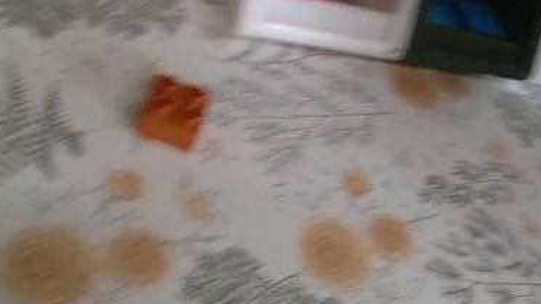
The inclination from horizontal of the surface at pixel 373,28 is 52 degrees.
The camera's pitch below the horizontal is 47 degrees.
